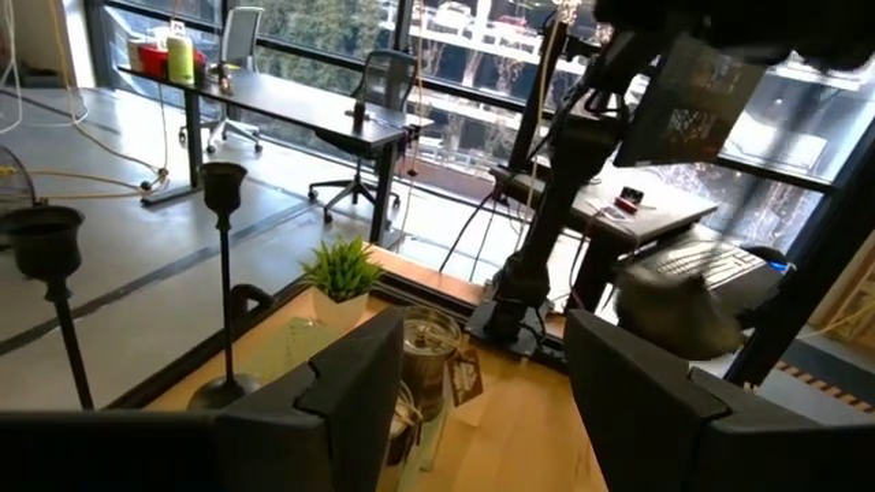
Relative to the hand, does the can at (432, 334) fall on the left or right? Reply in plain English.
Left for the can at (432, 334).
How far does the hand have to reach forward to get level with the brown tag at (466, 381)? Reply in plain English.
25.8cm forward.
How far forward must the end effector still travel before its fingertips draw even with the can at (432, 334)? Reply in plain English.
About 27.9cm along the axis.
